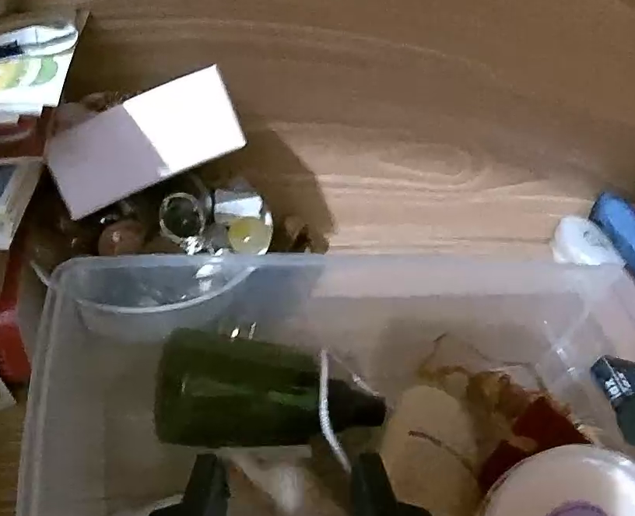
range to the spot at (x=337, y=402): 16.9 cm.
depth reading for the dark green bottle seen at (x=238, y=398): 15.0 cm.
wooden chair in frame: No.
